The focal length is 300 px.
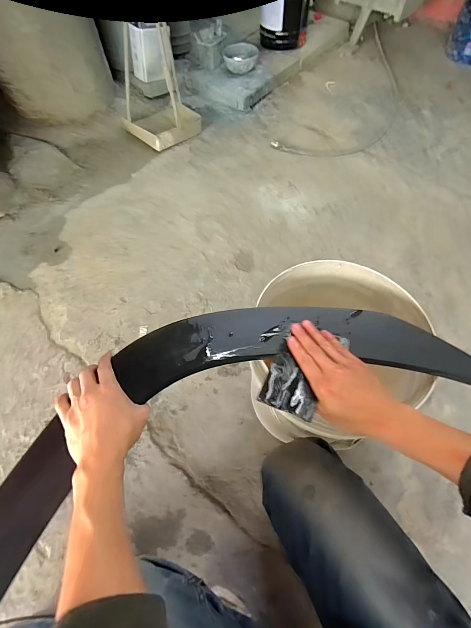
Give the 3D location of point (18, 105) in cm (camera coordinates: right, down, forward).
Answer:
(-88.7, -85.3, 124.5)

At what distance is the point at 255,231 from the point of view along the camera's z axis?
1090 millimetres

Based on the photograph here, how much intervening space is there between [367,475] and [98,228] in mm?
1126

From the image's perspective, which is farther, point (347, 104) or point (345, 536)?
point (347, 104)

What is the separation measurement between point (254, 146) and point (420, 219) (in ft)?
2.412

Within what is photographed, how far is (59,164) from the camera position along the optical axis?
1.223m

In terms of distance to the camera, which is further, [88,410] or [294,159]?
[294,159]

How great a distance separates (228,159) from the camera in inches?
50.12

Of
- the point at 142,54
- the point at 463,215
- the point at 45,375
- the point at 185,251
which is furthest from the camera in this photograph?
the point at 142,54

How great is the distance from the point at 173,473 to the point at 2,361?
0.583m

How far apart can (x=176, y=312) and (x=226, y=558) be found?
0.617m

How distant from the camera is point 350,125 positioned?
1.378m

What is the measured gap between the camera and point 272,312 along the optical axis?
49.1 centimetres

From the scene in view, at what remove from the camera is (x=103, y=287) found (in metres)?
0.969

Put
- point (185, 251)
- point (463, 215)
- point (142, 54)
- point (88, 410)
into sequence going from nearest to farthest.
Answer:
point (88, 410) → point (185, 251) → point (463, 215) → point (142, 54)

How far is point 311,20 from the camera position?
5.353ft

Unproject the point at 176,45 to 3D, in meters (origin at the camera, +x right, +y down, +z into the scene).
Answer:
(-0.318, -1.448, 1.637)

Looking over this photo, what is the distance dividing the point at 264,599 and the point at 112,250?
1.013 meters

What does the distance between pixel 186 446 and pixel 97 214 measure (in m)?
0.902

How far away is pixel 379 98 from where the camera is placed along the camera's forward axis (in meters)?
1.417

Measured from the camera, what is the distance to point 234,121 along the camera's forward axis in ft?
4.688

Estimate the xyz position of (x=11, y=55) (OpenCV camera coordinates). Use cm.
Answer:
(-78.5, -90.6, 106.7)
